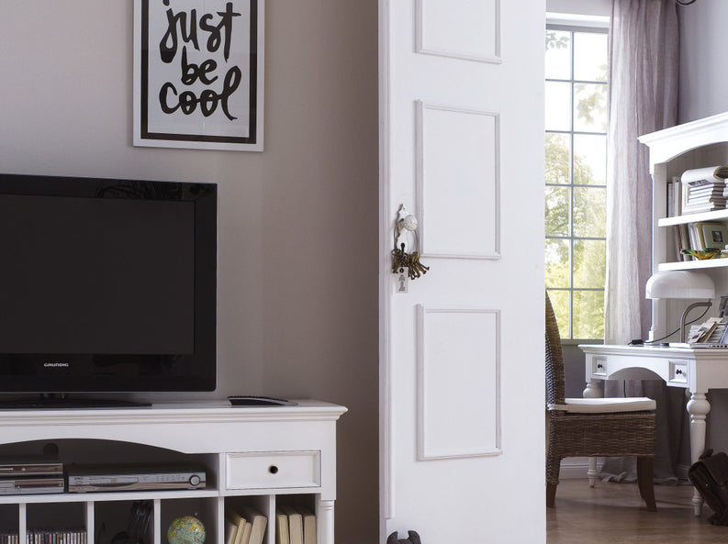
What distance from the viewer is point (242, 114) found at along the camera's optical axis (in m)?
3.83

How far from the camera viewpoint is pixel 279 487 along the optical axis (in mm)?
3506

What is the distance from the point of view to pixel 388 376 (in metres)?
3.69

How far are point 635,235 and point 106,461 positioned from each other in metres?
3.54

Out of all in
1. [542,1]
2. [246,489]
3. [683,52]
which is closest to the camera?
[246,489]

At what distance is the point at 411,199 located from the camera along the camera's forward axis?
148 inches

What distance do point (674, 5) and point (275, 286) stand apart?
11.5 feet

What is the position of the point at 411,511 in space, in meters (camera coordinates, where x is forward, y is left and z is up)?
(3.73, -0.15, -0.78)

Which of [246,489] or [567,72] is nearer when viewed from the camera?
[246,489]

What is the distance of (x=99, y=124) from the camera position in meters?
3.71

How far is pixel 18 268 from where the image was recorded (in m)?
3.47

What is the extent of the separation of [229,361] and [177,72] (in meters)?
0.98

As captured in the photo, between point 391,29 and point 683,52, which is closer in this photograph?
point 391,29

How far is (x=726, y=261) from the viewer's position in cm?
545

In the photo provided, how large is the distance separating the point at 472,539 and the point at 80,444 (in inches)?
52.5

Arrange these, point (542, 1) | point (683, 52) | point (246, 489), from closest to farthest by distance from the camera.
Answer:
point (246, 489) → point (542, 1) → point (683, 52)

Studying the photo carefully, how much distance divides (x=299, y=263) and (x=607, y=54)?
330 centimetres

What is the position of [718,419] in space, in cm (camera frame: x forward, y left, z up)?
(582, -178, -74)

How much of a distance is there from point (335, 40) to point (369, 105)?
0.26 meters

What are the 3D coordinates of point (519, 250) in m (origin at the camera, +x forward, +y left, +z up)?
(4.01, -0.54, 0.07)

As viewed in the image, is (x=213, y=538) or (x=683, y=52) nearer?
(x=213, y=538)

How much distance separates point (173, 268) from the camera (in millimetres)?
3627

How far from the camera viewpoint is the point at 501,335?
3.94 meters
